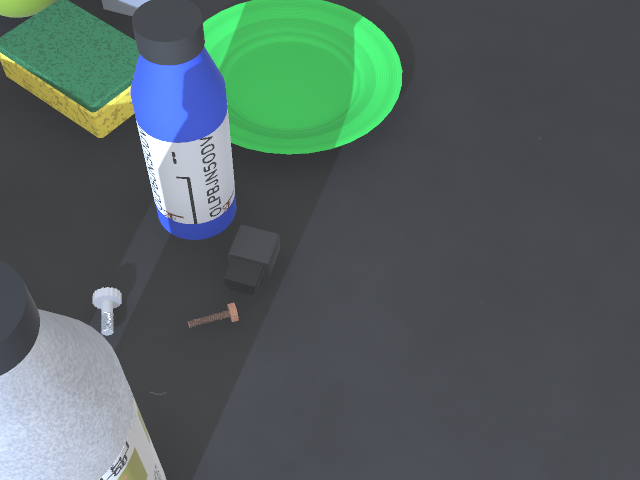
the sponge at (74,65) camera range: 466 millimeters.
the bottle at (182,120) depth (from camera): 354 millimeters.
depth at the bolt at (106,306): 393 millimeters.
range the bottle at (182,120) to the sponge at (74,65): 149 millimeters.
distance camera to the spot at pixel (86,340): 236 millimeters.
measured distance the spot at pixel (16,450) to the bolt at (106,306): 181 millimeters.
